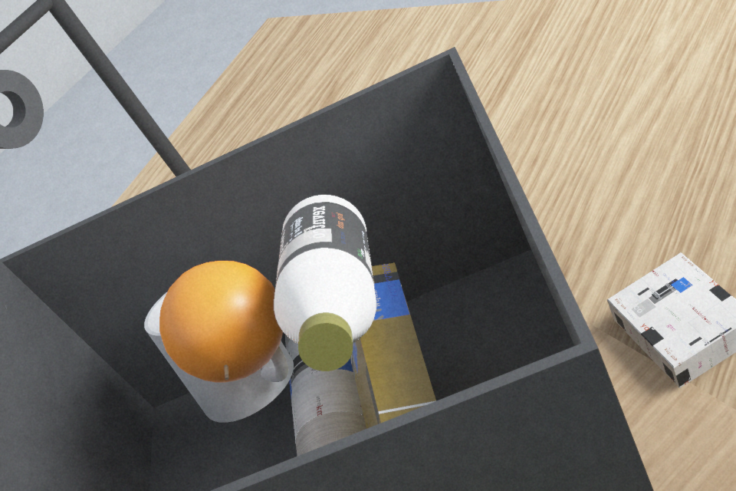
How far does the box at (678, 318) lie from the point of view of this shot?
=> 624 millimetres
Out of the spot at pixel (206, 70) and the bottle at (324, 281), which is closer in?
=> the bottle at (324, 281)
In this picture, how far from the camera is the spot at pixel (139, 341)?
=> 765 millimetres
